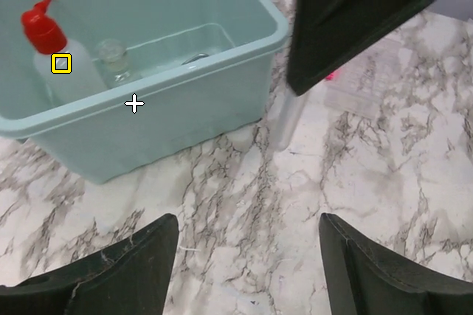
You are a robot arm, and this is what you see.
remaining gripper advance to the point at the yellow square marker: 24.9 centimetres
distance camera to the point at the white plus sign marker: 29.8 centimetres
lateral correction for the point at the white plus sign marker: 11.4 centimetres to the left
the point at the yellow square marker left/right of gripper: Left
